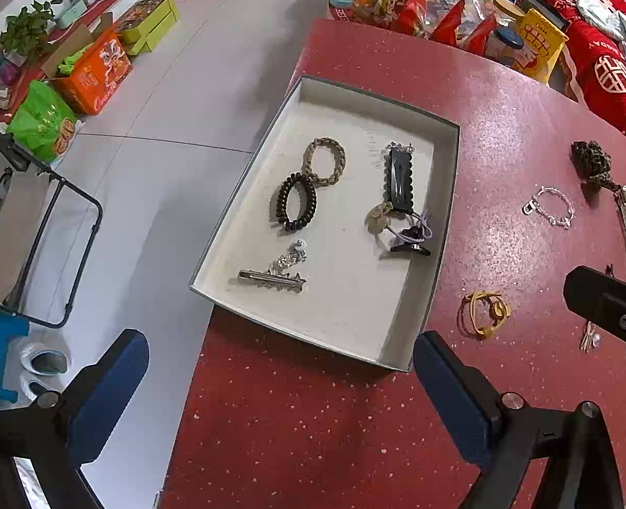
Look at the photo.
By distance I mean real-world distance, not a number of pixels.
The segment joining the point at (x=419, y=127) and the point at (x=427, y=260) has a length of 171 millimetres.
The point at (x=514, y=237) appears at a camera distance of 334 millimetres.
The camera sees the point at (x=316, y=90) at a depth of 365 millimetres.
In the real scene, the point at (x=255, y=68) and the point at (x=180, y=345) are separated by 1095 millimetres, point to point.
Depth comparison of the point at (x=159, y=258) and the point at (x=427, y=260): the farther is the point at (x=159, y=258).
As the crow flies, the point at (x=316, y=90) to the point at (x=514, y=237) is 307 millimetres.
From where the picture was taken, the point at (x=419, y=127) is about 361 millimetres away.
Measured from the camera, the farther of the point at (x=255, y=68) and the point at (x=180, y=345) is the point at (x=255, y=68).
